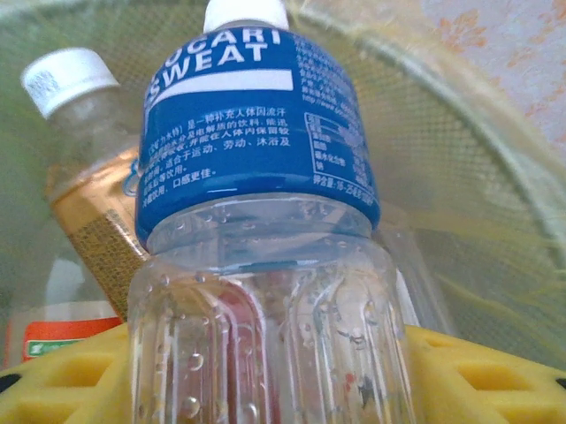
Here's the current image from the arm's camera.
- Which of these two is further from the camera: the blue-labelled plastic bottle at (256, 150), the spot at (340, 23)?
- the spot at (340, 23)
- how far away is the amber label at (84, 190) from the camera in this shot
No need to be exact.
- about 0.12 m
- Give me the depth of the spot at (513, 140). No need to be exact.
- about 0.12 m
